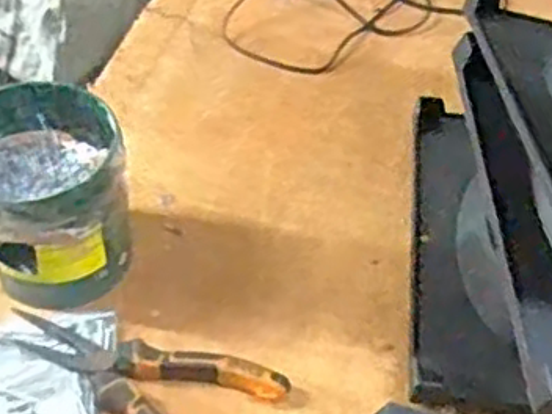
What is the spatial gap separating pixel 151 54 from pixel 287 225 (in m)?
0.24

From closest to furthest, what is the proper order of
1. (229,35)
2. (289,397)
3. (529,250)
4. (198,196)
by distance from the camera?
(529,250), (289,397), (198,196), (229,35)

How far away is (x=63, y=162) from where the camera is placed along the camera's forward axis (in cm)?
64.8

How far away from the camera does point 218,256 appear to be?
700 millimetres

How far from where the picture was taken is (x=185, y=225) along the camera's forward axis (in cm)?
71.4

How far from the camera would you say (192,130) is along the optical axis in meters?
0.79

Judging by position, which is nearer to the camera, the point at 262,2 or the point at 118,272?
the point at 118,272

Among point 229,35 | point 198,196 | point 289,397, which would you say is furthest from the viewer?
point 229,35

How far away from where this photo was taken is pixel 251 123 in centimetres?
80.0

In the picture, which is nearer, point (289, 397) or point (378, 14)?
point (289, 397)

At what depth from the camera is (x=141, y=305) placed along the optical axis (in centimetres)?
66.3

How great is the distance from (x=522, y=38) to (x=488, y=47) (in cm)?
3.5

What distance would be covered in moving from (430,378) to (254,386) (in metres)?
0.12

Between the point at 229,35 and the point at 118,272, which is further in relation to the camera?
the point at 229,35

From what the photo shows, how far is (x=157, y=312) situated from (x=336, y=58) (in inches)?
13.15

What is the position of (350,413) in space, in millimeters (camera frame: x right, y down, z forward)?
(53, 146, 621)

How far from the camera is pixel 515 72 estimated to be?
1.961ft

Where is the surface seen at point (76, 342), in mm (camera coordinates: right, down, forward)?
(-140, 96, 636)

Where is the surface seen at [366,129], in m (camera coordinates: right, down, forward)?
(0.083, -0.070, 0.796)

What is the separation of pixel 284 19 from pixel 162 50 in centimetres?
12.7

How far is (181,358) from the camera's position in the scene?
62.1cm

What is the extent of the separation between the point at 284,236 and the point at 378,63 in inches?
9.43

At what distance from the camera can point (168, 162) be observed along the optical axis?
2.495 feet
